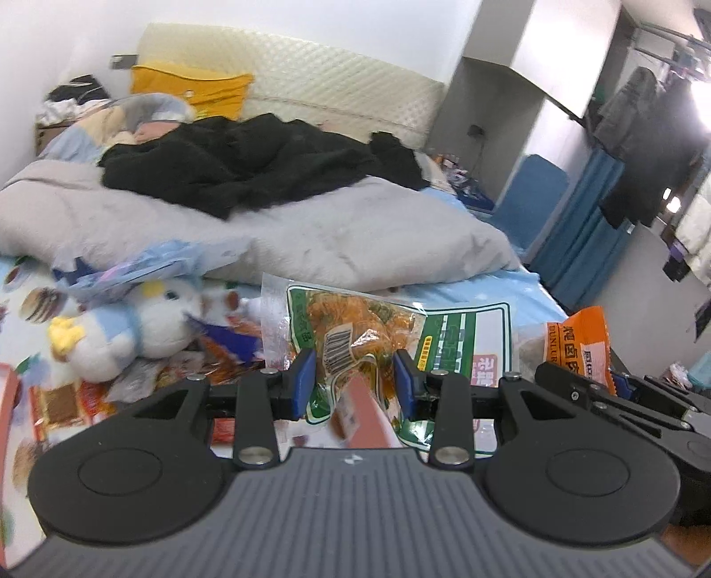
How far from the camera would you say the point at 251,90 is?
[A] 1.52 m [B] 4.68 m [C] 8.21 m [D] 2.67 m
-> A
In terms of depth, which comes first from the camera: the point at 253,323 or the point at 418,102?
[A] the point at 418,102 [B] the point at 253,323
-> B
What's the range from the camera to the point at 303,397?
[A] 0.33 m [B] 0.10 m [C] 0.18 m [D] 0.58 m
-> B
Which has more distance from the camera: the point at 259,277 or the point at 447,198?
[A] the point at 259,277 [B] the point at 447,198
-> B
